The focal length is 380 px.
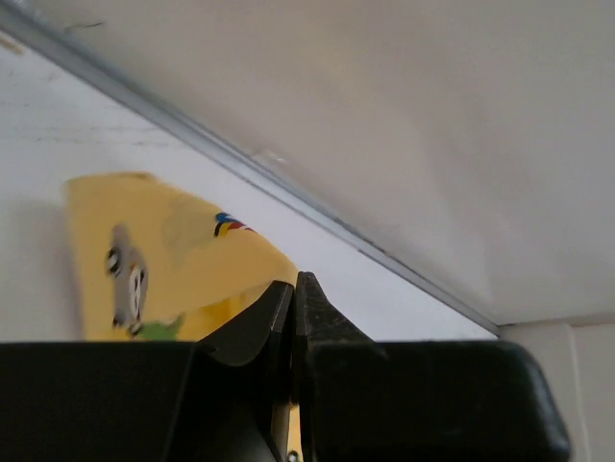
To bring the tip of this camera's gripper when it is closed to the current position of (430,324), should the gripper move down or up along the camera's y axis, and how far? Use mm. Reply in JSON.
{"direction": "down", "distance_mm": 161}

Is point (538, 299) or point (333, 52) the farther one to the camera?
point (538, 299)

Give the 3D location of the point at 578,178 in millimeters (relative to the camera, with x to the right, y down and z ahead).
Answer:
(335, -72, 464)

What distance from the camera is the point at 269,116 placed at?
1.501 feet

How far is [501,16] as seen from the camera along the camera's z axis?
1.017 feet

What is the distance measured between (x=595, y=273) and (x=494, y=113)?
0.468 meters

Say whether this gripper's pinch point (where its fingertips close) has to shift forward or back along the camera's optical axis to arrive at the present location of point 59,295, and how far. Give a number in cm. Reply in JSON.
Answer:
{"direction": "forward", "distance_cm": 19.2}

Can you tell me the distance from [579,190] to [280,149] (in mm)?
396

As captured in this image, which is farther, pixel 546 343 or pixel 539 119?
pixel 546 343

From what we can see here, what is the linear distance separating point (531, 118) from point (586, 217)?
0.230 meters

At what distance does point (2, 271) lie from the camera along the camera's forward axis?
31.8cm

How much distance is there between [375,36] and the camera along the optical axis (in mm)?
344

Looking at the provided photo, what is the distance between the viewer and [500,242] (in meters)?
0.630

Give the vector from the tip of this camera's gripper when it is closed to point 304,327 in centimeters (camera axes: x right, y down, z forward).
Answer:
(0.4, 0.5, -6.1)

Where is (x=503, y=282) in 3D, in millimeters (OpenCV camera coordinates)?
(396, 94, 767)

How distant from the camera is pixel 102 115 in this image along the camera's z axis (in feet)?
1.345

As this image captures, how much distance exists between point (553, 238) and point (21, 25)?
746mm

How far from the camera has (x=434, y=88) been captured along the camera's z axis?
0.382 meters

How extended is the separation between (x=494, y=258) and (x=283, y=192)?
1.332 ft

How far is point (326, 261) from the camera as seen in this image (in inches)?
23.37

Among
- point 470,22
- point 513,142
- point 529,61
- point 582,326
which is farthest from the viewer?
point 582,326

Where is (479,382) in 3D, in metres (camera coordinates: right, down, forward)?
(0.014, 0.012, 0.032)

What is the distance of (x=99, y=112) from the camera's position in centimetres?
40.8

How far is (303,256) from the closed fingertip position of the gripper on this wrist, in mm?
413

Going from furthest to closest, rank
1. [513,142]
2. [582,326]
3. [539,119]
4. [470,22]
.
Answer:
[582,326]
[513,142]
[539,119]
[470,22]

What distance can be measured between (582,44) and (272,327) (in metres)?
0.383

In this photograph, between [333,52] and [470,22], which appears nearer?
[470,22]
